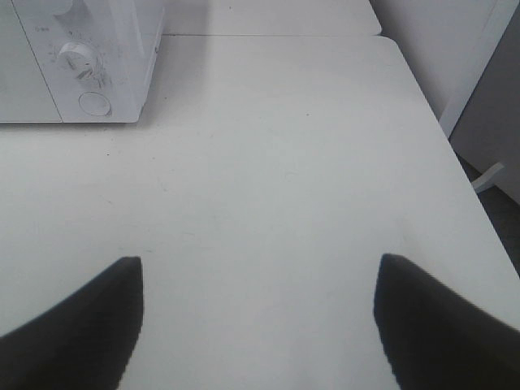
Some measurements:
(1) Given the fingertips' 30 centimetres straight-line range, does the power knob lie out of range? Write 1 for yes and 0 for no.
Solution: 1
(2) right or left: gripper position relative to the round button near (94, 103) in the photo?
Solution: Right.
